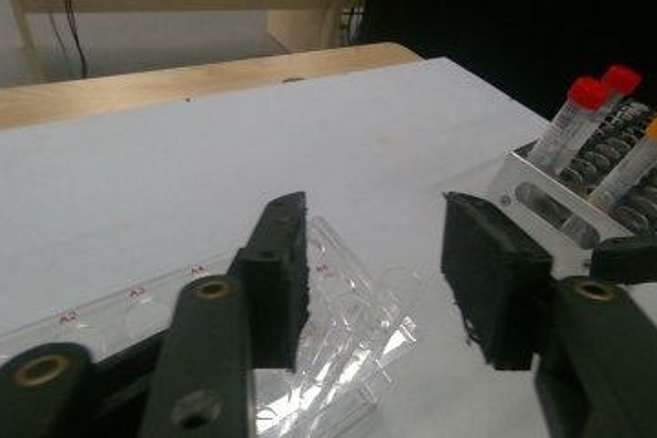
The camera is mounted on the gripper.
Q: The red cap seen at x=590, y=93 — how wide is it in reality? A rough figure will do.
A: I'd estimate 2 cm.
